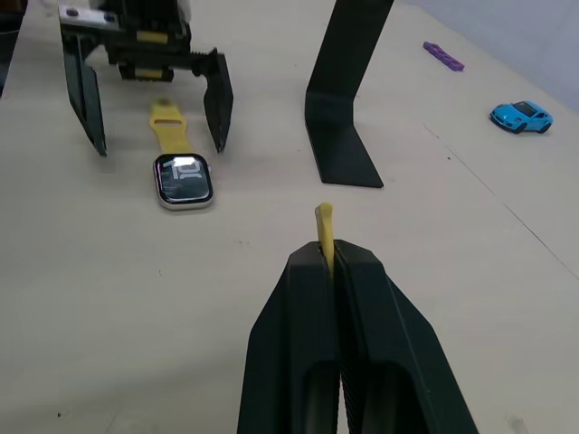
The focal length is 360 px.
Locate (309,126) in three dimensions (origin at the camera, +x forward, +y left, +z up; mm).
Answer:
(332, -19, 83)

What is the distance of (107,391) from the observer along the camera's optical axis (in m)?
0.14

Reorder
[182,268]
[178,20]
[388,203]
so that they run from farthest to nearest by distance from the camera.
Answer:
[388,203] > [178,20] > [182,268]

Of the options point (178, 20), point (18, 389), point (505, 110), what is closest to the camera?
point (18, 389)

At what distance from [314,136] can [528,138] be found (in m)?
0.33

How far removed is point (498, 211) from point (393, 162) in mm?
102

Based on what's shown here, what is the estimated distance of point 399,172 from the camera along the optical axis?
0.32 m

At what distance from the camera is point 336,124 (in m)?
0.35

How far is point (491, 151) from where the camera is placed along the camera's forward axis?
405 mm

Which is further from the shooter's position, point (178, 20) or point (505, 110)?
point (505, 110)

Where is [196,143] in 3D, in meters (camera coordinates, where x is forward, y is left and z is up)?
(0.274, 0.071, 0.056)

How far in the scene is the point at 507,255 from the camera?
27.5 cm

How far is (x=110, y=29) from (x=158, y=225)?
125mm

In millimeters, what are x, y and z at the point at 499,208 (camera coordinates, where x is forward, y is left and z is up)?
(321, -191, 7)

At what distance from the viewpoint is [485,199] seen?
0.33 metres

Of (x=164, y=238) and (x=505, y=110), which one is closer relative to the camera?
(x=164, y=238)

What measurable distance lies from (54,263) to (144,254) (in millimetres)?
42

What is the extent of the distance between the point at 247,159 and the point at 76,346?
170mm

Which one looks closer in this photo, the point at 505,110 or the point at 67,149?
the point at 67,149

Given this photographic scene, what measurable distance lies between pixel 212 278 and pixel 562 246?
0.30 m

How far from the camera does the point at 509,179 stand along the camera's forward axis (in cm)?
36.8

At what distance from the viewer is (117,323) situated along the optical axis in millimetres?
165

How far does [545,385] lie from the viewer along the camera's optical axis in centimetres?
20.0
